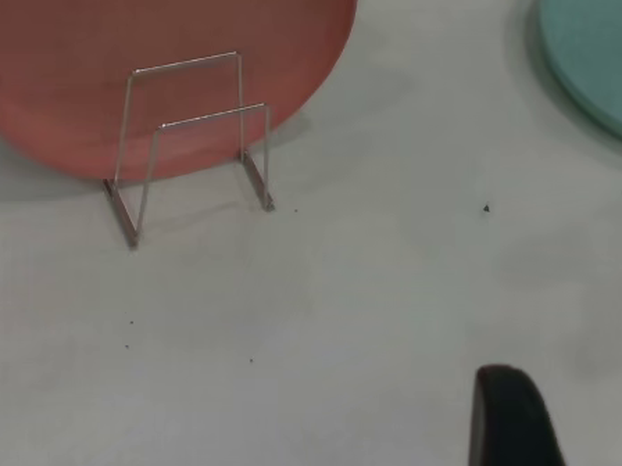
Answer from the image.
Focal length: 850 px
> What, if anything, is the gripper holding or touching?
The gripper doesn't appear to be holding or touching anything.
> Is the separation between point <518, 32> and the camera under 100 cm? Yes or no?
yes
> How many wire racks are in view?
One
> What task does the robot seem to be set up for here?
Probably placing a dish in a rack
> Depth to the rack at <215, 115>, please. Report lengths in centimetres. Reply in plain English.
Relative to the camera, the rack at <215, 115> sits at a depth of 50.6 cm.
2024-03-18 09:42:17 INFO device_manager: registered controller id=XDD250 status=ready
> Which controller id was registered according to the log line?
The registered controller id is XDD250.
